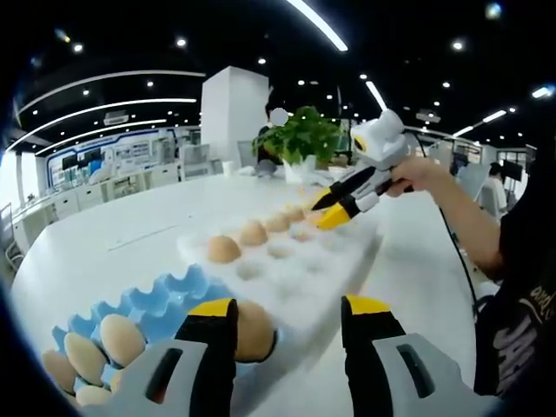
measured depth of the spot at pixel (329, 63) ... 275 cm.
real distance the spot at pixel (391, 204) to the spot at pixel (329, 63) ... 376 cm.
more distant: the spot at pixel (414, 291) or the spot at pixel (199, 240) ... The spot at pixel (199, 240).
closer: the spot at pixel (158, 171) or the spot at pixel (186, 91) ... The spot at pixel (158, 171).
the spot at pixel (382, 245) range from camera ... 30 cm.
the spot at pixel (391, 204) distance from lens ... 52 cm.
